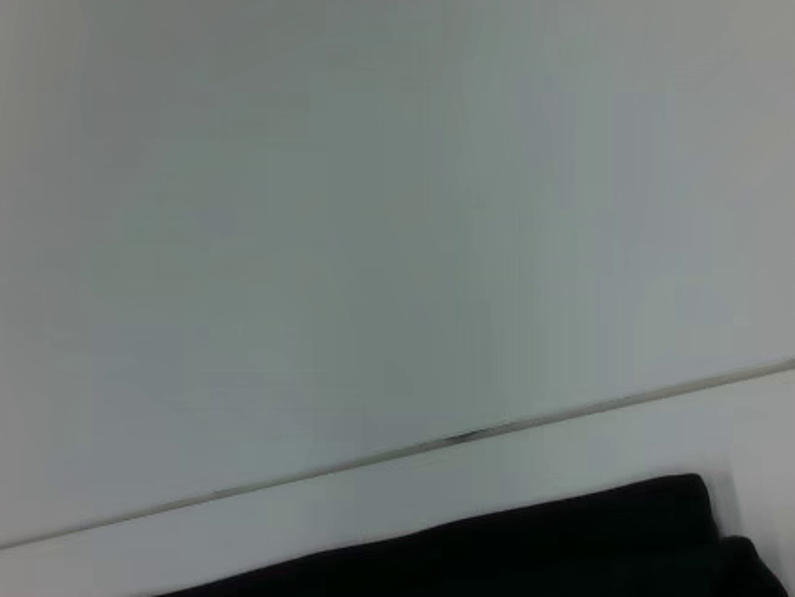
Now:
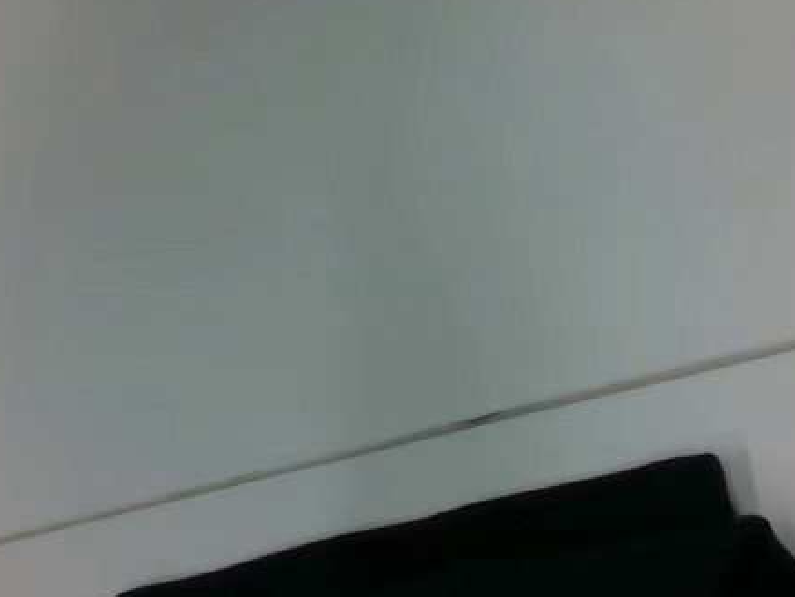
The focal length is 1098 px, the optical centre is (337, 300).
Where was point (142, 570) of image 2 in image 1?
[125, 584]
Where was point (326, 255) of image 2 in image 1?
[313, 267]
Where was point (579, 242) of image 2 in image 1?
[566, 258]
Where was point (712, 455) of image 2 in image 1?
[696, 475]
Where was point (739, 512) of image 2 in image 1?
[723, 532]
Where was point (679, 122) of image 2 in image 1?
[666, 139]
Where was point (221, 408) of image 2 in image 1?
[205, 420]
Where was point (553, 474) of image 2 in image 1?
[539, 491]
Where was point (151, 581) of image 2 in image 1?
[135, 595]
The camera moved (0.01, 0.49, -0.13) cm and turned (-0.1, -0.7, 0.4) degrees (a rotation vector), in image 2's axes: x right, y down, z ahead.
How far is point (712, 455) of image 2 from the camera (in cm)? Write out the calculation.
Match in image 1: (696, 475)
Lens distortion: small
Corrected for the turn = (696, 475) rotated by (0.1, 0.7, -0.4) degrees = (712, 471)
Shift in y = 471 − 455 = 16 px
Pixels from centre = 471 − 300 = 171 px
Depth = (focal length × move down − pixels from centre × move ahead) / shift = (1098 × 0.49 − 171 × (-0.13)) / 16 = (538.02 − (-22.23)) / 16 = 560.25 / 16 = 35.0 cm
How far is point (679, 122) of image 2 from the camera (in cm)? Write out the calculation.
Match in image 1: (666, 139)
Lens distortion: small
Corrected for the turn = (666, 139) rotated by (0.1, 0.7, -0.4) degrees = (680, 134)
Shift in y = 134 − 122 = 12 px
Pixels from centre = 134 − 300 = -166 px
Depth = (focal length × move down − pixels from centre × move ahead) / shift = (1098 × 0.49 − (-166) × (-0.13)) / 12 = (538.02 − 21.58) / 12 = 516.44 / 12 = 43.0 cm
